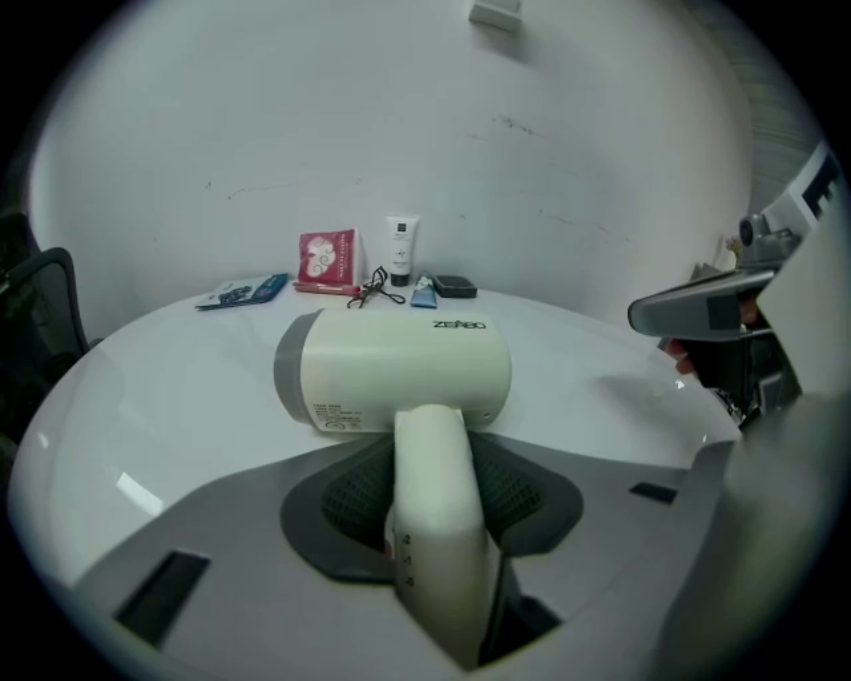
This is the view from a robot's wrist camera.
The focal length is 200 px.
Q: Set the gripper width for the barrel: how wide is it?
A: 5.4 cm.
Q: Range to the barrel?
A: 9.4 cm.
